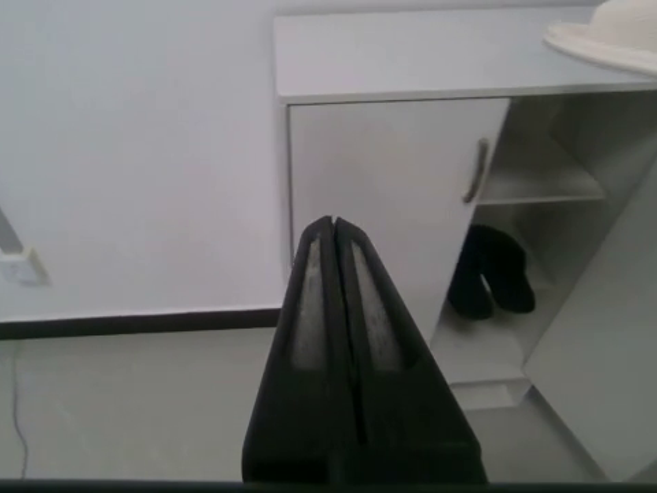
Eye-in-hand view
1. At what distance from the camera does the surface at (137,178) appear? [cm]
69.9
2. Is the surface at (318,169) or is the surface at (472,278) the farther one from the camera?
surface at (472,278)
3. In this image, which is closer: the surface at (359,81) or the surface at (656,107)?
surface at (359,81)
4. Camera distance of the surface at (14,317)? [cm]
89.0
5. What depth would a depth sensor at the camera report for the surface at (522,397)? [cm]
85.1
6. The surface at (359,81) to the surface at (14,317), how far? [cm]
88.5
